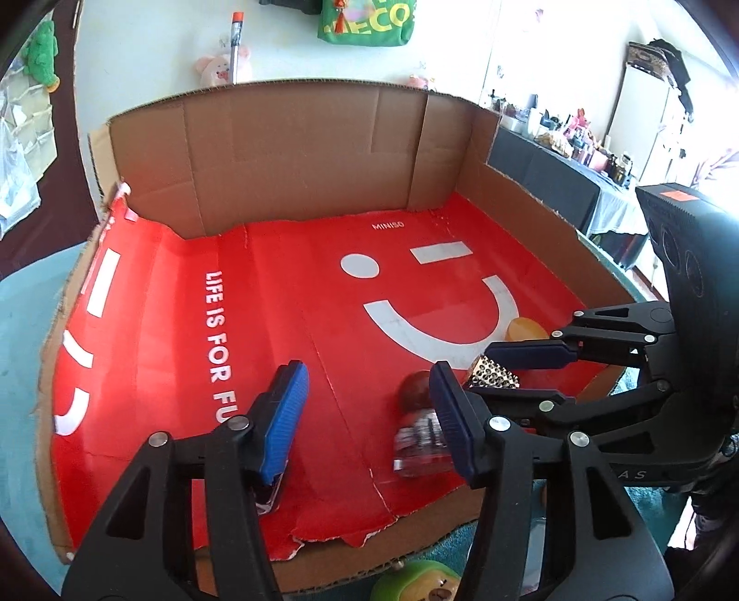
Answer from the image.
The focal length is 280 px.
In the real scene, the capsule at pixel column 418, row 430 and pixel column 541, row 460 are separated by 7.1 centimetres, point to point.
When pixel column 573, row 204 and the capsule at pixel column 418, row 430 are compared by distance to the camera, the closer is the capsule at pixel column 418, row 430.
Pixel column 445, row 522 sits 9.5 centimetres from the camera.
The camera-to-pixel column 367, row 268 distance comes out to 23.1 centimetres.
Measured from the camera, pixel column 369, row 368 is 16.4 centimetres away.
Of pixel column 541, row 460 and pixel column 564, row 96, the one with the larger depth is pixel column 564, row 96.
